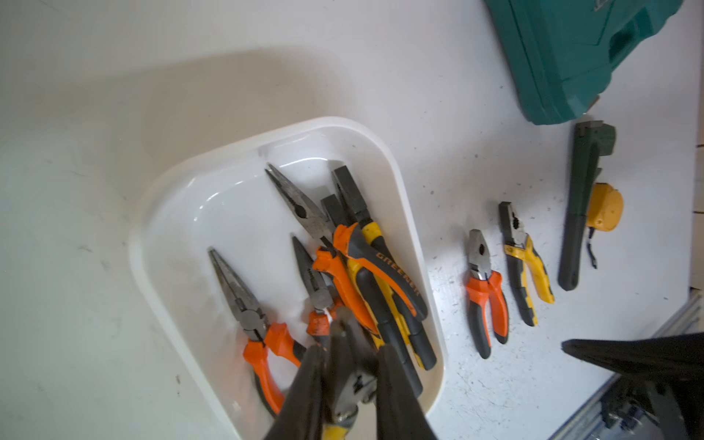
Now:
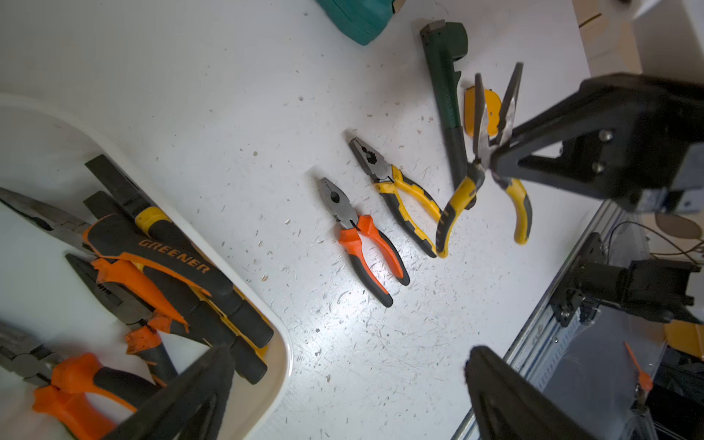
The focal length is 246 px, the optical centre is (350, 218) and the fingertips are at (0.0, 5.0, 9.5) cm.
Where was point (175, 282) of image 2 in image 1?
[377, 291]
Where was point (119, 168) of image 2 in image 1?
[357, 182]
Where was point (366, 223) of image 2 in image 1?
[497, 280]
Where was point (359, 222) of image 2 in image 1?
[491, 277]
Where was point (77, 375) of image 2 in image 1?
[284, 342]
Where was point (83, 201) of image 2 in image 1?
[321, 200]
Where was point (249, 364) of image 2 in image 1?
[413, 382]
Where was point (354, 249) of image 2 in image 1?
[479, 299]
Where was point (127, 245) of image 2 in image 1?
[368, 253]
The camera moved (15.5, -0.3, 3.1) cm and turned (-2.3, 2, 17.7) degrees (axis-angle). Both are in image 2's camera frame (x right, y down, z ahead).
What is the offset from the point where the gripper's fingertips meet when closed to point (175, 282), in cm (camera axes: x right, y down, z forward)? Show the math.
Match in image 1: (377, 291)
Lens distortion: small
With the camera's turn undone = (377, 291) rotated by (2.3, -2, -17.7) degrees = (387, 270)
Disparity in x = 387 - 175 = 212 px
Pixels from centre = 387 - 350 = 37 px
Depth = (focal length × move right - pixels from centre × move ahead) / disparity = (246 × 15.5 - 37 × 3.1) / 212 = (3813 - 114.7) / 212 = 3698.3 / 212 = 17.4 cm
Right of the camera ≈ -12.4 cm
Down from the camera ≈ 4.3 cm
From the fingertips = (right, down, depth) - fingertips = (-12.4, 4.3, 17.4) - (0.0, 5.0, 9.5) = (-12.4, -0.7, 7.9) cm
Would the fingertips close on that exact spot? no
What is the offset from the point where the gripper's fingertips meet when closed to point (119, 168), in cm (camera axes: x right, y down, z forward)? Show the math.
Match in image 1: (357, 182)
Lens distortion: small
With the camera's turn undone = (357, 182) rotated by (2.3, -2, -17.7) degrees = (336, 173)
Disparity in x = 336 - 119 = 217 px
Pixels from centre = 336 - 350 = -14 px
Depth = (focal length × move right - pixels from centre × move ahead) / disparity = (246 × 15.5 - (-14) × 3.1) / 217 = (3813 - (-43.4)) / 217 = 3856.4 / 217 = 17.8 cm
Right of the camera ≈ -16.8 cm
Down from the camera ≈ -3.4 cm
From the fingertips = (right, down, depth) - fingertips = (-16.8, -3.4, 17.8) - (0.0, 5.0, 9.5) = (-16.8, -8.4, 8.3) cm
Would the fingertips close on that exact spot? no
